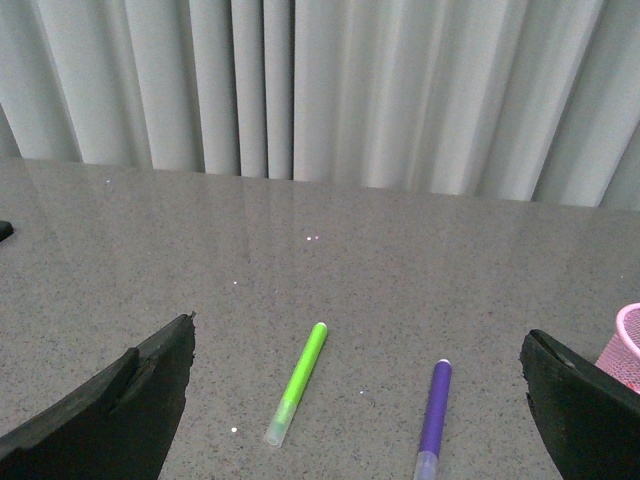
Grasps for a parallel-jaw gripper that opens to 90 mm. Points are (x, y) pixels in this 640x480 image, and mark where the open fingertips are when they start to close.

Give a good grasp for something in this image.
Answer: [[284, 369], [321, 379]]

